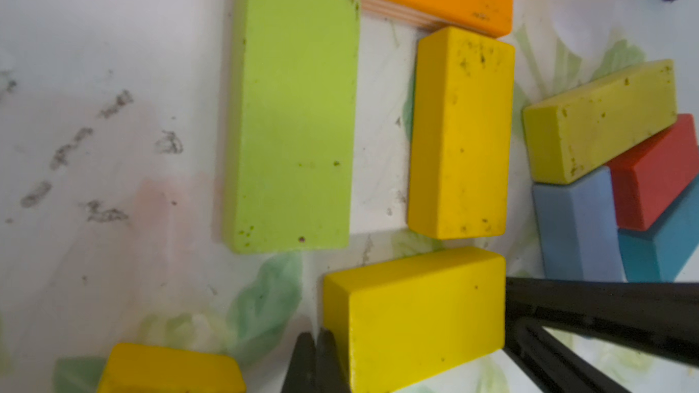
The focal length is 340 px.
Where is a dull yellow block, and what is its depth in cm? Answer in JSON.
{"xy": [464, 75], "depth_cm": 10.4}
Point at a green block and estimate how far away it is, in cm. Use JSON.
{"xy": [297, 20], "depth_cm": 8.1}
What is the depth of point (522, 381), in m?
0.14
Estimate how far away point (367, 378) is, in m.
0.09
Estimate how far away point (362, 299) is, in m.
0.09
